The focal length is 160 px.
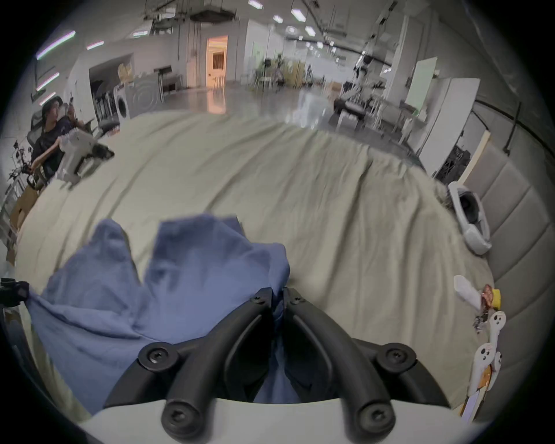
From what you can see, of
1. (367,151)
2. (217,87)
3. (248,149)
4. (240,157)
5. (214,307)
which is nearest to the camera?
(214,307)

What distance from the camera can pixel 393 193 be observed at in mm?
341

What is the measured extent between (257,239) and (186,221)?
0.098 metres

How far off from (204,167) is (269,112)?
9.646ft

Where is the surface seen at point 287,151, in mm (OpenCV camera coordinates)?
(25, -177, 387)

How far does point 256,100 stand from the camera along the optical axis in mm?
3151

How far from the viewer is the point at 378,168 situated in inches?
16.28

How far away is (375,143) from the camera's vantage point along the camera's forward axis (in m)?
2.140

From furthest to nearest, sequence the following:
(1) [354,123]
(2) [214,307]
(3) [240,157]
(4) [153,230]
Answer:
(1) [354,123] > (3) [240,157] > (4) [153,230] > (2) [214,307]

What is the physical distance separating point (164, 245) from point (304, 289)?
7.32 inches

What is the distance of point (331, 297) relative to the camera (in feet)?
0.593

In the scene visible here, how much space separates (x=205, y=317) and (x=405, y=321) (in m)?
0.260

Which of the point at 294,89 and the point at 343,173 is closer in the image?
the point at 343,173

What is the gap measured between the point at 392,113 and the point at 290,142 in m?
4.744

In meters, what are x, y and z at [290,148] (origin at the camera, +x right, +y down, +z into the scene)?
(0.034, -0.194, 0.402)

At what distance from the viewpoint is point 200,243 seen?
0.190 metres

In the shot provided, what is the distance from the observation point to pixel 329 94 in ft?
14.291

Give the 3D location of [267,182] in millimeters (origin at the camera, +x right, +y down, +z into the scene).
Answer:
(-19, -73, 297)

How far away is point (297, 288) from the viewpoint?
0.184 m

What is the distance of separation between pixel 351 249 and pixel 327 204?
0.302ft

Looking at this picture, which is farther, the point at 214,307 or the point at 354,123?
the point at 354,123

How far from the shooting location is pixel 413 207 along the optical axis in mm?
320

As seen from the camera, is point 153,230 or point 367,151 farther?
point 367,151
